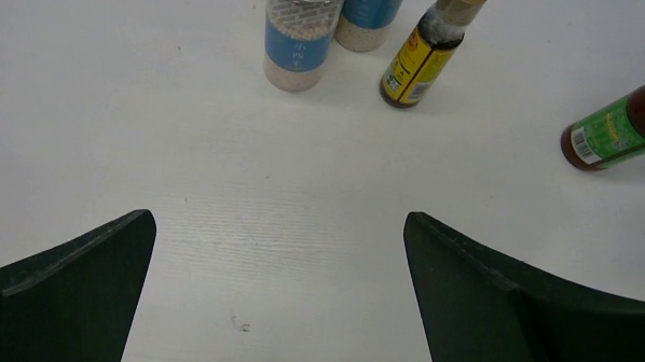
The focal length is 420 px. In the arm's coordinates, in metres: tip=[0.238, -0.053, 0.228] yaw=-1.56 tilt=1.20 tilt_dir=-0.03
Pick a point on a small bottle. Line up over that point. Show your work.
Small bottle: at (437, 35)
Going straight down, the gripper lands at: (264, 270)
Offset right in the picture ≈ 0.119 m
Offset up in the picture ≈ 0.160 m
Picture right, in the arm's axes = (cos(yaw), sin(yaw)) = (cos(-1.56), sin(-1.56)) = (0.011, -1.000)
Picture up, in the arm's axes = (-sin(yaw), cos(yaw)) = (1.000, 0.011)
Move = offset right × picture right + offset up × picture up = 0.119 × (0.011, -1.000) + 0.160 × (1.000, 0.011) = (0.161, -0.117) m
New position = tip + move = (0.238, -0.053) + (0.161, -0.117) = (0.399, -0.170) m
Length of the move = √(0.161² + (-0.117)²) = 0.199 m
Lined up before moving (within 0.02 m)? 0.199 ≥ 0.02, so no
